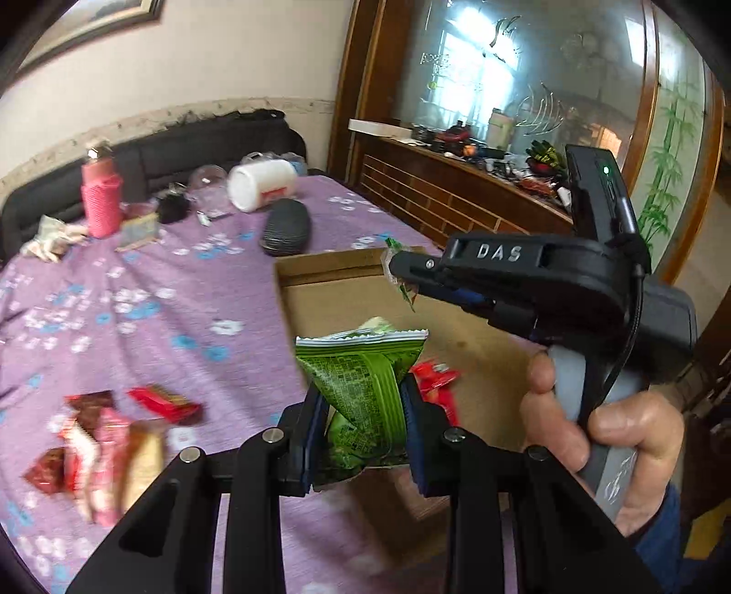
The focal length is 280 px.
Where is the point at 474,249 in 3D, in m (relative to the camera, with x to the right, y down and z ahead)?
(0.046, -0.024, 0.108)

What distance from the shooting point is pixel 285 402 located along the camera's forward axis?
211 millimetres

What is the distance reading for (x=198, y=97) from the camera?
3.285 ft

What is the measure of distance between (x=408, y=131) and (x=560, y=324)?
1385 millimetres

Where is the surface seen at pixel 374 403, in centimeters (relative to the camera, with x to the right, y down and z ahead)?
(0.4, 3.3, 9.2)

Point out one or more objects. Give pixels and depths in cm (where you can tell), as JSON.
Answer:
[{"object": "black glasses case", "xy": [287, 225]}, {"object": "wooden cabinet", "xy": [457, 196], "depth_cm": 90.5}, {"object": "shallow cardboard box", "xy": [283, 292]}, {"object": "black sofa", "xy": [192, 146], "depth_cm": 102.1}, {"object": "purple tablecloth", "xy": [136, 320], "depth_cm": 23.1}, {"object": "green snack packet", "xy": [365, 379], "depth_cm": 9.5}]

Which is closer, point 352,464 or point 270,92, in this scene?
point 352,464

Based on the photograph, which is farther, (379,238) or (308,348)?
(379,238)

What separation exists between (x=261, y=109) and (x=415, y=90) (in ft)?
2.775

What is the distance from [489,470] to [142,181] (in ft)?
4.895

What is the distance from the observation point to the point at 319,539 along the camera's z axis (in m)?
0.134

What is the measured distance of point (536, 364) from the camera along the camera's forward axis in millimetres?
112

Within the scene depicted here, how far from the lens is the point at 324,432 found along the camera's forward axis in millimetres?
93

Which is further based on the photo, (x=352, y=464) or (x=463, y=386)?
(x=463, y=386)

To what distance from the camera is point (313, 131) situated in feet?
5.057

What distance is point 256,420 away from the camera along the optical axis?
19.3cm

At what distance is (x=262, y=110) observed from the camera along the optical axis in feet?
4.001

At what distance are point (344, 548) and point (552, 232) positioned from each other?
0.904 meters
